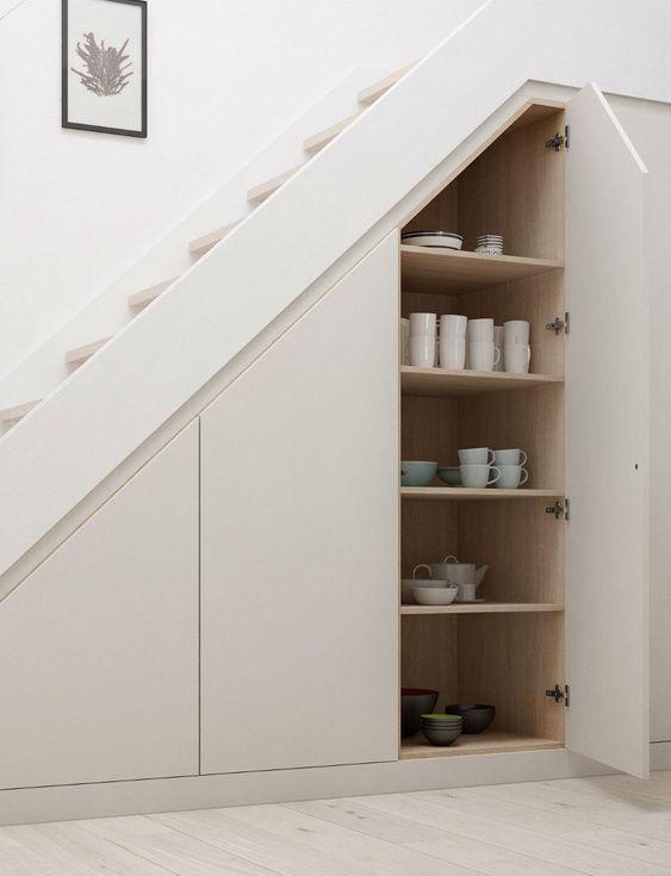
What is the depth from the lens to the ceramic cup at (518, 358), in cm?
366.6
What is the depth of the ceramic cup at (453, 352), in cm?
356.6
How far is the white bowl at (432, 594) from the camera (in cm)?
352.3
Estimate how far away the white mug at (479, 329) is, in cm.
362.1
